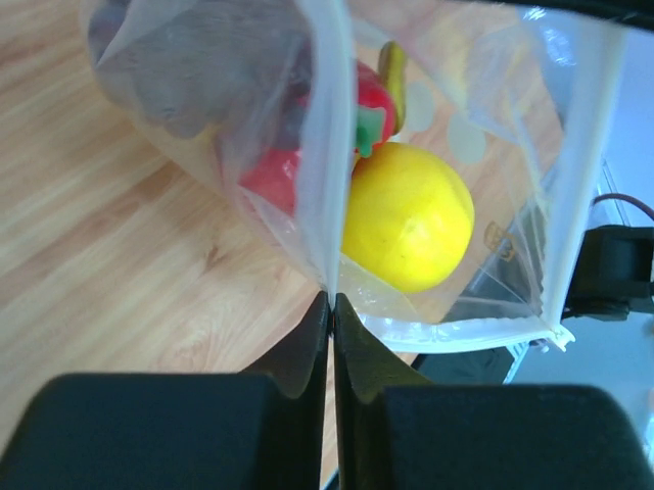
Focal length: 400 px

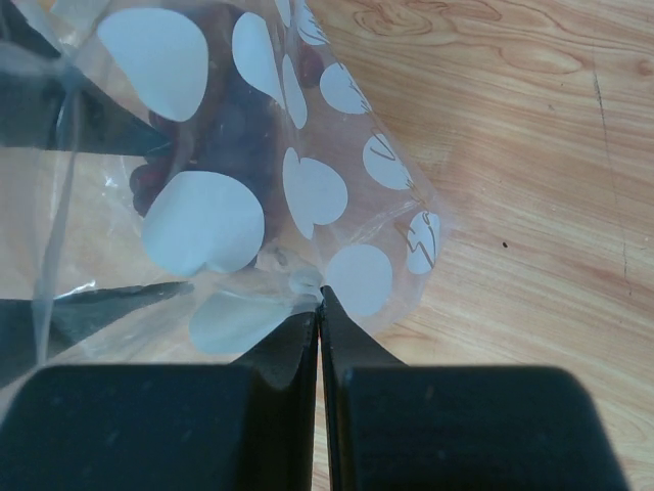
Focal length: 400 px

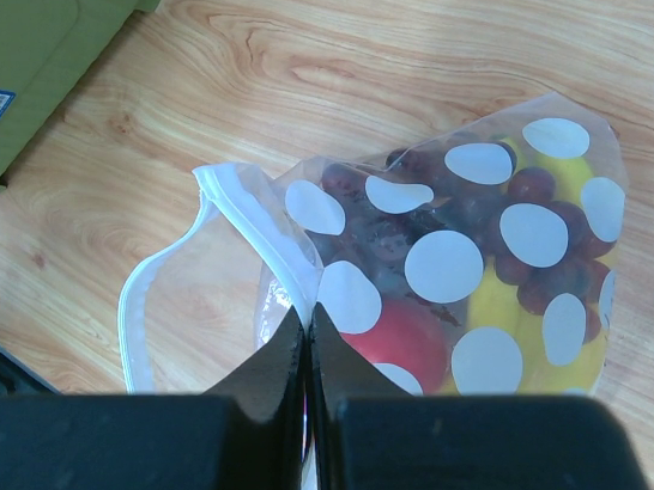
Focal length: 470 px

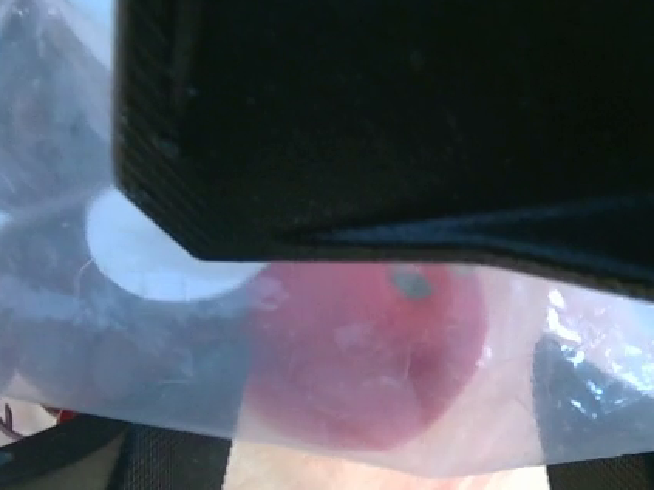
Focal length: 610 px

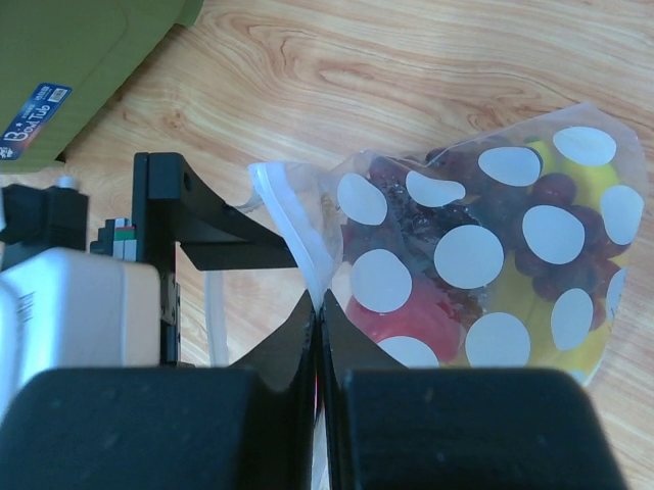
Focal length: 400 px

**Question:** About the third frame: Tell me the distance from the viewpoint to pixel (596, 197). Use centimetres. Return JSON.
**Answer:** {"result_cm": 21.2}

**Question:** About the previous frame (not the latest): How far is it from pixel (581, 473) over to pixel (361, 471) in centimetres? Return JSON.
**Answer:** {"result_cm": 12.5}

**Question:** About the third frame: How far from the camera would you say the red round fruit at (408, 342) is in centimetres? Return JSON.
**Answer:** {"result_cm": 17.2}

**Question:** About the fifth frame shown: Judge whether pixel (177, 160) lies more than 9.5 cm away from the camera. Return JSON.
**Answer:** {"result": true}

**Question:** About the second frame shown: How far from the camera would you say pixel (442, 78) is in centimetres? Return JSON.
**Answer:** {"result_cm": 22.7}

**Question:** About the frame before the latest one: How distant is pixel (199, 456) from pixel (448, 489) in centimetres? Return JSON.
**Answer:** {"result_cm": 14.0}

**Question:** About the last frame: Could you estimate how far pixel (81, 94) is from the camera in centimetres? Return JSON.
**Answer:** {"result_cm": 34.9}

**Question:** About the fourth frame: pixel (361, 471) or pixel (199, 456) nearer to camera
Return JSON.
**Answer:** {"result": "pixel (199, 456)"}

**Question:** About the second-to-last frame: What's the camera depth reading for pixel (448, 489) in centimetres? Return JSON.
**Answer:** {"result_cm": 22.6}

